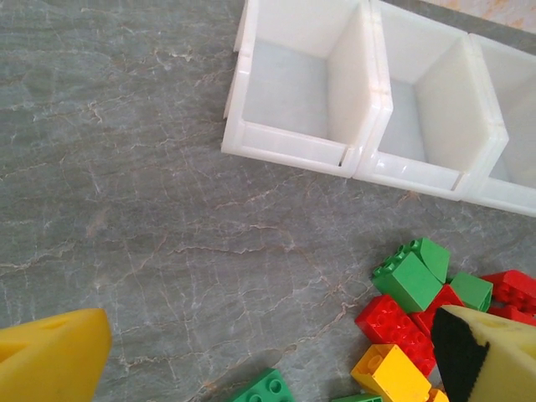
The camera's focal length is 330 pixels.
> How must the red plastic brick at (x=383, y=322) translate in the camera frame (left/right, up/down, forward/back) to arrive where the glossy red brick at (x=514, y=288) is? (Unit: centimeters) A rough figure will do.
right 13 centimetres / up 2 centimetres / forward 4 centimetres
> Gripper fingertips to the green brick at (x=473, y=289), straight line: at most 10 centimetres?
no
